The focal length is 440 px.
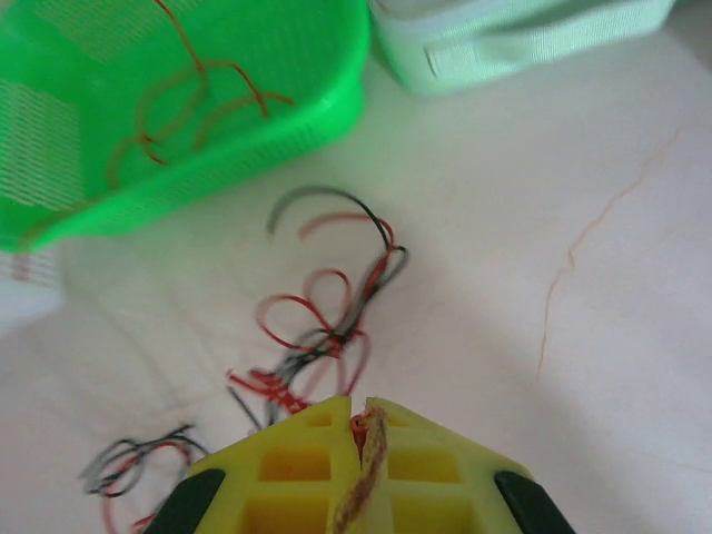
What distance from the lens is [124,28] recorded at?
0.448m

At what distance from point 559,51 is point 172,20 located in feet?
1.231

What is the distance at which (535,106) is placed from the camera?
312mm

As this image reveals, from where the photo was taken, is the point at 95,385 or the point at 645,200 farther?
the point at 95,385

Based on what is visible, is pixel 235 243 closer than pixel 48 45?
Yes

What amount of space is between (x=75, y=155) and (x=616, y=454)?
54.4cm

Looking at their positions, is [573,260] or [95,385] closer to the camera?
[573,260]

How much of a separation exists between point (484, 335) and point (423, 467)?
0.239 meters

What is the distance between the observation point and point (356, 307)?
33.7cm

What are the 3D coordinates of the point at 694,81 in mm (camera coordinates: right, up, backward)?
(218, 119, -277)

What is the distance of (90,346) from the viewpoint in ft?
1.429

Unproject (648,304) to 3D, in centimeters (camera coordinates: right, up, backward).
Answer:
(18.1, -2.3, -26.7)

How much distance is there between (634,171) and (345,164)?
8.15 inches

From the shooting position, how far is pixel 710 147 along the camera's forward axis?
268mm

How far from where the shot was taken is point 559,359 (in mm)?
280

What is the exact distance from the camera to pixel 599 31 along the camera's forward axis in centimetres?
26.9

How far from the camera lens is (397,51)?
0.951 feet

